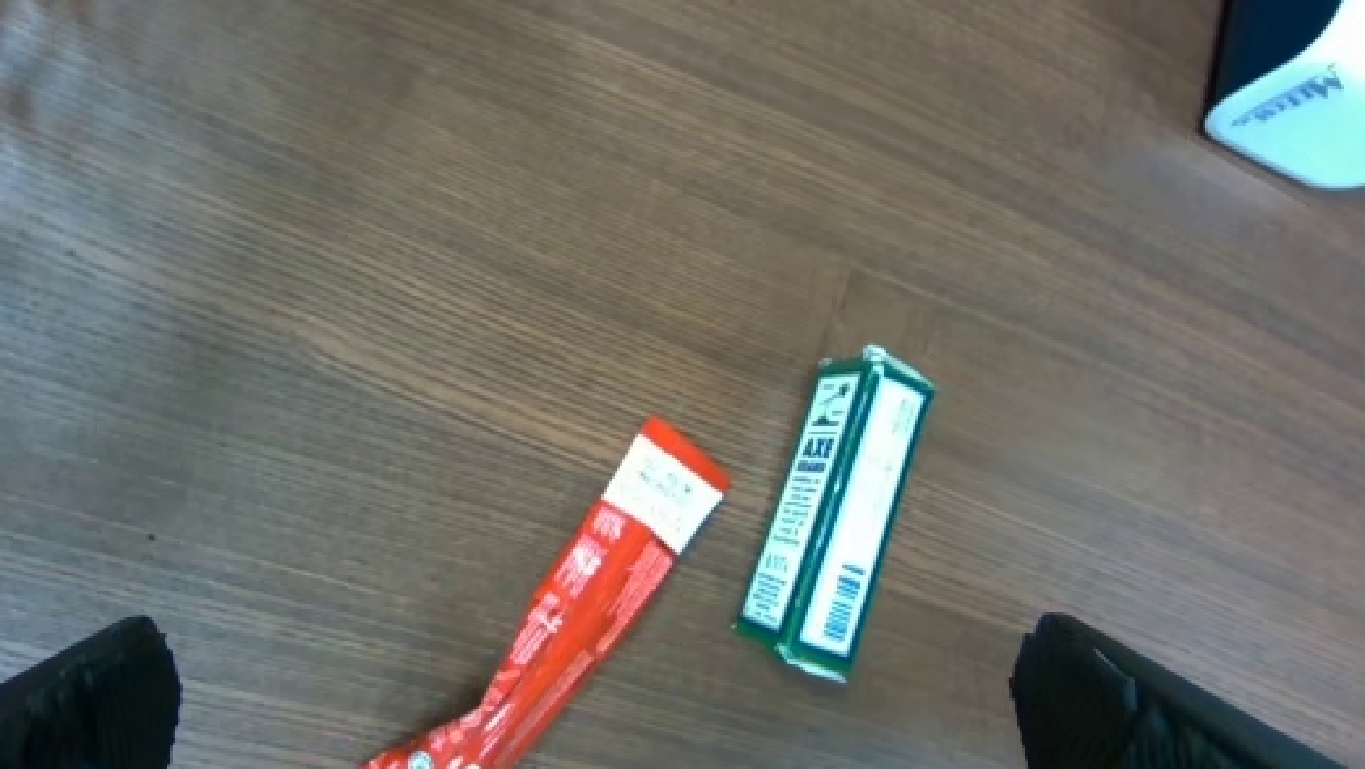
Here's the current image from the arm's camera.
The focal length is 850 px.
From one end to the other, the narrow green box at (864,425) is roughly 9.8 cm.
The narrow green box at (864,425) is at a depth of 26.3 cm.
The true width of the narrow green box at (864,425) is 3.5 cm.
